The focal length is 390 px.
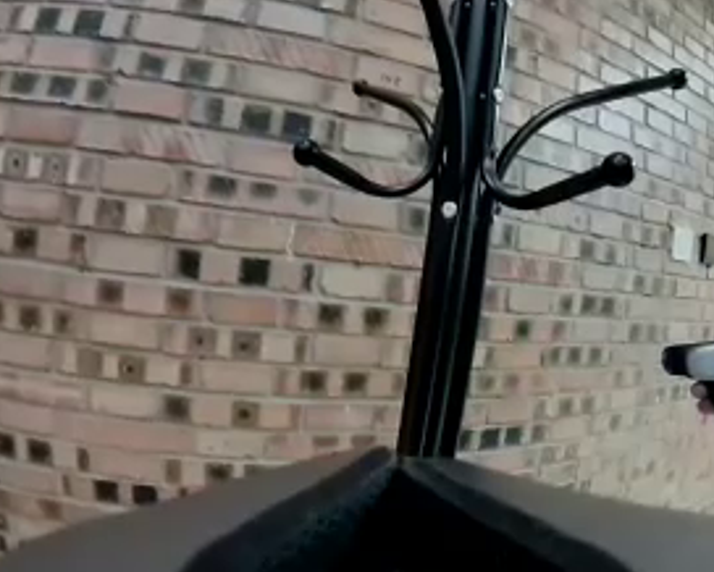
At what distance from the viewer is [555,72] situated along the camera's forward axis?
2.586ft

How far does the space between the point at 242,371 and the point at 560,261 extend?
0.73m

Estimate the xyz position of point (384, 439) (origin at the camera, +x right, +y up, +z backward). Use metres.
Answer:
(0.053, -0.322, -0.800)

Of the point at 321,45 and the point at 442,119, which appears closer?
the point at 442,119

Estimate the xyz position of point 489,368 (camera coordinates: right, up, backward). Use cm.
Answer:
(29.1, -18.8, -83.6)

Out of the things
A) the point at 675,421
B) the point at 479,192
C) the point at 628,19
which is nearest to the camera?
the point at 479,192

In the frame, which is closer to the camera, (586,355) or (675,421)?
(586,355)

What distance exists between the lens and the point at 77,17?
22.58 inches

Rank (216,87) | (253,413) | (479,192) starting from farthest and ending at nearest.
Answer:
(253,413), (216,87), (479,192)

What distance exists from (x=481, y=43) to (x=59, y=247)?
0.74 metres

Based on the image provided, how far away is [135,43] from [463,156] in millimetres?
660

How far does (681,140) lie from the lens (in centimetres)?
93.1

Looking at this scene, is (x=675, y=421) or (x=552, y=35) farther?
(x=675, y=421)

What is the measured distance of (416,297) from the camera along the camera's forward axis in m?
0.77

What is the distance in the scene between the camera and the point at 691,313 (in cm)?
102.2

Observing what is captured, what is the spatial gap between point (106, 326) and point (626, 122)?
1305mm

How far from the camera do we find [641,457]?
1049 mm

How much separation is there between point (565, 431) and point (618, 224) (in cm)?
57.4

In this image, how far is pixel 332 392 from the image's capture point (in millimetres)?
760

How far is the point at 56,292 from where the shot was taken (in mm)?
640

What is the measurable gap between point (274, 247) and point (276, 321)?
134mm

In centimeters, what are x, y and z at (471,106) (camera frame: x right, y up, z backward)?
(10.1, 16.3, -32.2)

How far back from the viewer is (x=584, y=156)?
2.747 feet
